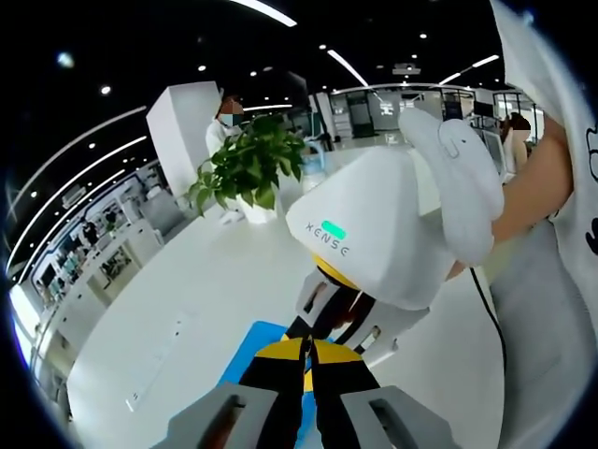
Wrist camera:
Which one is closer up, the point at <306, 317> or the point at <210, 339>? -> point at <306, 317>
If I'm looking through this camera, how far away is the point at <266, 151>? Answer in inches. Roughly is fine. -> 19
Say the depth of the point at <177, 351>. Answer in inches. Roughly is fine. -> 12
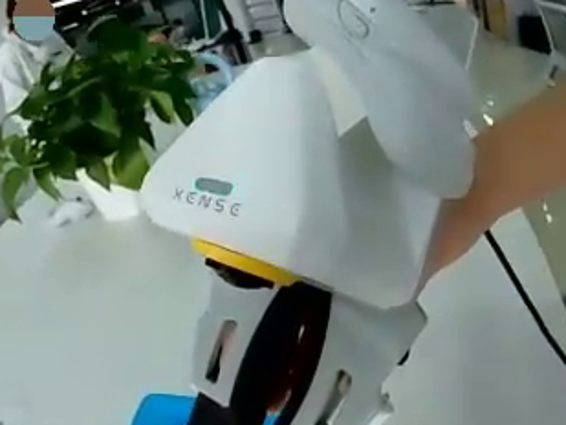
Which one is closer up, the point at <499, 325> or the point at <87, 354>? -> point at <499, 325>
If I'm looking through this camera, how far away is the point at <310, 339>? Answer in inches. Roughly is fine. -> 6
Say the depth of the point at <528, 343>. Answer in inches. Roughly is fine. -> 11
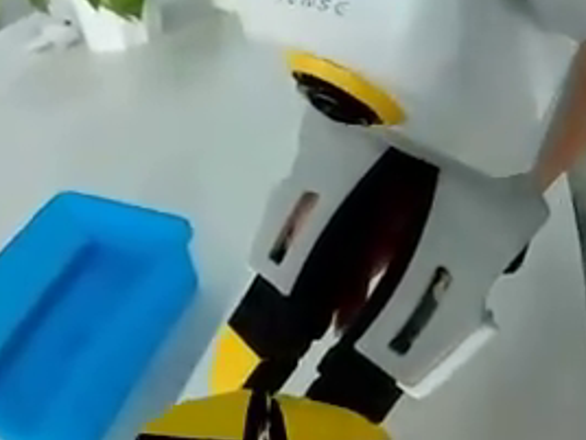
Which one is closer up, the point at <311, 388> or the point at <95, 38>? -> point at <311, 388>
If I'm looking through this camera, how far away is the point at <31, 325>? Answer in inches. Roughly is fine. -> 11
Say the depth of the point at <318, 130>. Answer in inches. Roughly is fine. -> 6
